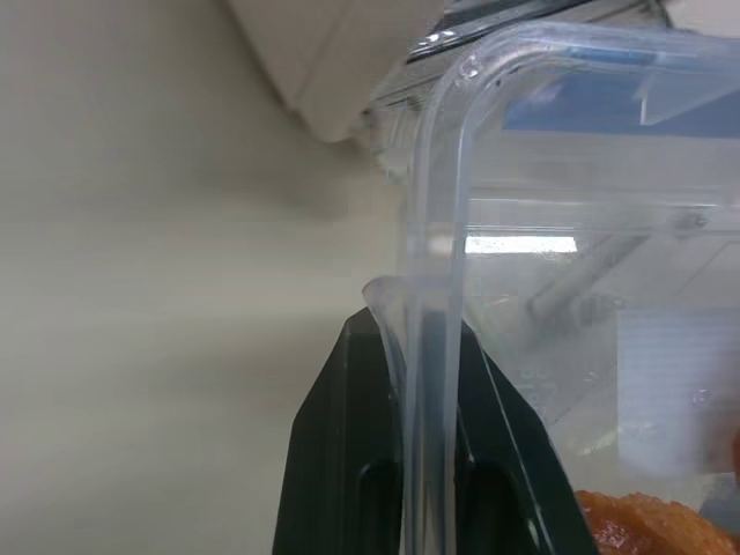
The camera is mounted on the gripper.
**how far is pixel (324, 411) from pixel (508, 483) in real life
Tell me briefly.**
That's roughly 0.026 m.

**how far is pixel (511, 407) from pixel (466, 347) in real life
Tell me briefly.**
That's roughly 0.011 m.

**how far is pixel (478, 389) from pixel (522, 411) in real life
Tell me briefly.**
That's roughly 0.007 m.

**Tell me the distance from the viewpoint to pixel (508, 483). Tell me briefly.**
It's 0.058 m away.

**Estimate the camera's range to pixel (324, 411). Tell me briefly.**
About 0.065 m.

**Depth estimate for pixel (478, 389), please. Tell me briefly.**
Roughly 0.067 m.

